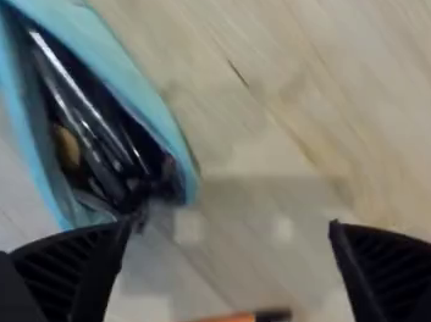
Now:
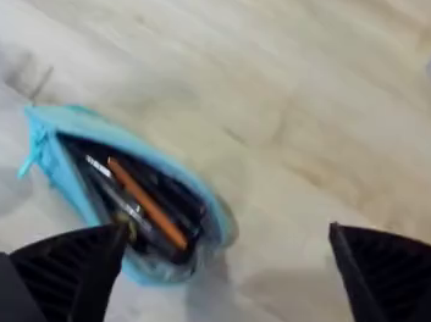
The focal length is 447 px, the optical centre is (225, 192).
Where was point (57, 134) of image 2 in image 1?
[0, 1]
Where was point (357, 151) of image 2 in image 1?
[369, 137]
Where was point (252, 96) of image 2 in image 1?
[271, 28]
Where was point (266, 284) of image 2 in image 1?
[219, 259]
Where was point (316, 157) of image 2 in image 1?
[322, 130]
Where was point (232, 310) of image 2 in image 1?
[172, 277]
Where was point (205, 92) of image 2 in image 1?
[216, 2]
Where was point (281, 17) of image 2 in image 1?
out of view
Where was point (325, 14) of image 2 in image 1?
out of view
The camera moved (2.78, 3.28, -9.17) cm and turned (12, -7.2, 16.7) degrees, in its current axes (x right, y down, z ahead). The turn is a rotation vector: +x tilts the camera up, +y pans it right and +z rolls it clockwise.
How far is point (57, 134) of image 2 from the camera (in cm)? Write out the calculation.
Same point in image 1: (0, 1)
Lens distortion: small
Without the rotation = (0, 1) rotated by (-12, 7.2, -16.7) degrees = (48, 166)
Shift in y = 166 - 134 = 32 px
Pixels from centre = 166 - 192 = -26 px
Depth = (focal length * move down - pixels from centre * move ahead) / shift = (447 * 3.28 - (-26) * (-9.17)) / 32 = (1466.16 - 238.42) / 32 = 1227.74 / 32 = 38.4 cm
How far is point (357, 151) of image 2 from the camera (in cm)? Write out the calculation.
Same point in image 1: (369, 137)
Lens distortion: small
Without the rotation = (369, 137) rotated by (-12, 7.2, -16.7) degrees = (421, 181)
Shift in x = 421 - 357 = 64 px
Pixels from centre = 421 - 225 = 196 px
Depth = (focal length * move right - pixels from centre * move ahead) / shift = (447 * 2.78 - 196 * (-9.17)) / 64 = (1242.66 - (-1797.32)) / 64 = 3039.98 / 64 = 47.5 cm
